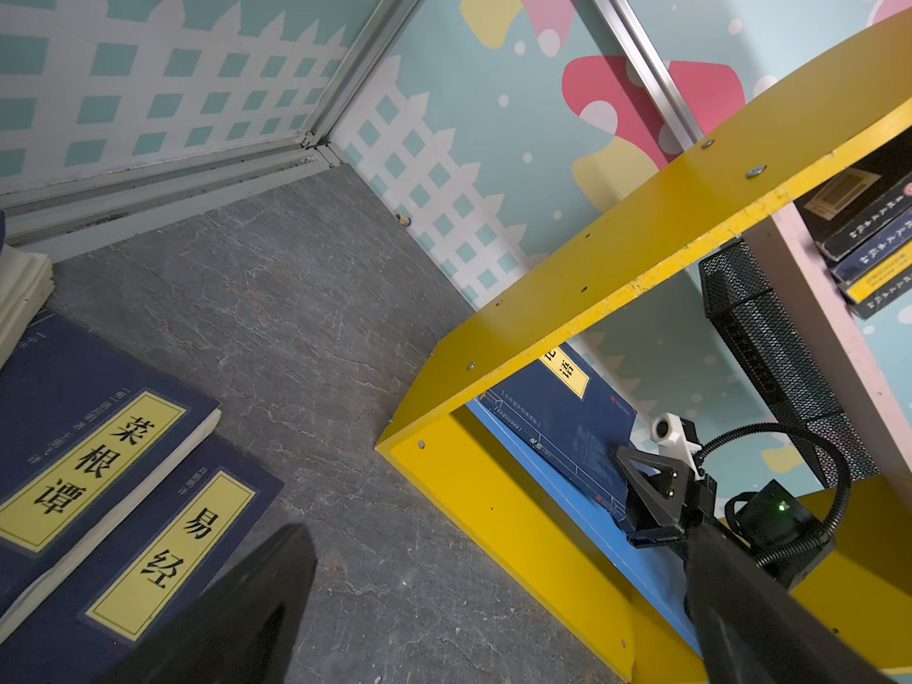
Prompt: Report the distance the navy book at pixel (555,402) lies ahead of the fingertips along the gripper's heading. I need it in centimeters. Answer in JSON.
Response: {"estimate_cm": 26.1}

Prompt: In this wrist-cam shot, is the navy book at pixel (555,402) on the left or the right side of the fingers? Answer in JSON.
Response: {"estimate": "right"}

